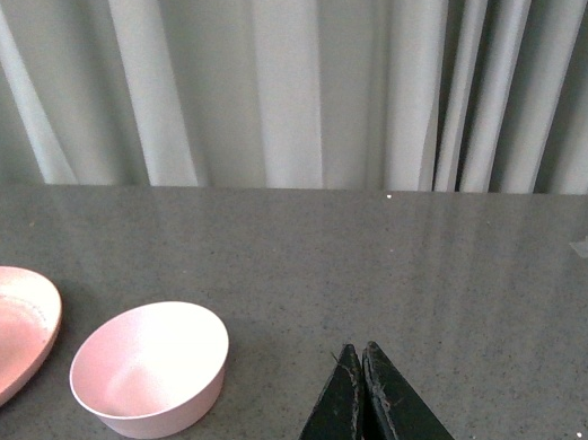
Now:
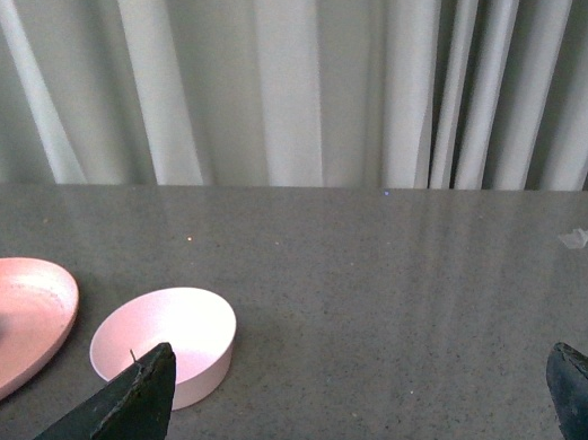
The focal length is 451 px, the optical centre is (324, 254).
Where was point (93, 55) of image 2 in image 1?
[81, 50]
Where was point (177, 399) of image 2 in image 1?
[166, 427]
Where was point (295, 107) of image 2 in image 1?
[294, 106]
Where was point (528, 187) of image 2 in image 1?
[538, 190]
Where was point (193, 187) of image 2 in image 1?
[187, 189]
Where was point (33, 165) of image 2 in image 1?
[21, 164]
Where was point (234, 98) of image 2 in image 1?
[230, 96]
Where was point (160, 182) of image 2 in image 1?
[153, 182]
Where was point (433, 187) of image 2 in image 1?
[438, 190]
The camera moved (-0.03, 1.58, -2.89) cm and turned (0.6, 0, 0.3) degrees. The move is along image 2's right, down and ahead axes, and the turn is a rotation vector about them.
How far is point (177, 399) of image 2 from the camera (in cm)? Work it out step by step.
Match in image 1: (166, 427)
Lens distortion: small
Without the rotation = (166, 427) rotated by (-0.6, 0, -0.3) degrees = (166, 433)
Shift in y = 433 - 399 = 34 px
Pixels from centre = 433 - 254 = 179 px
Depth = (focal length * move down - pixels from centre * move ahead) / shift = (451 * 1.58 - 179 * (-2.89)) / 34 = (712.58 - (-517.31)) / 34 = 1229.89 / 34 = 36.2 cm
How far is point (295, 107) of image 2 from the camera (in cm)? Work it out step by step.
Match in image 1: (294, 106)
Lens distortion: small
Without the rotation = (294, 106) rotated by (-0.6, 0, -0.3) degrees = (293, 111)
Shift in y = 111 - 107 = 4 px, too small to triangulate
Depth ≈ 65.9 cm
